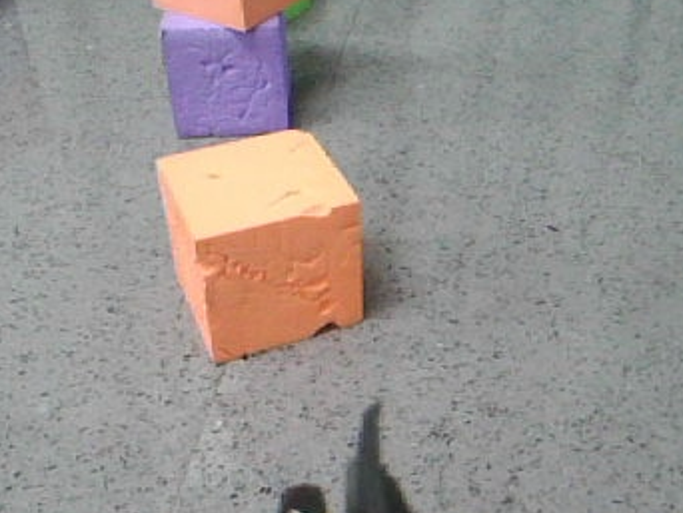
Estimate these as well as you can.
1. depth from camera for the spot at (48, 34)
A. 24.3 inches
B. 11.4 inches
A
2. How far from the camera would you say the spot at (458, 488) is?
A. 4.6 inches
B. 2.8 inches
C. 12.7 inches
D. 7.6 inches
C
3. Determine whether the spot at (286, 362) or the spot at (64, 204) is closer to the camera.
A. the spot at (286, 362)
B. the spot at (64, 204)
A
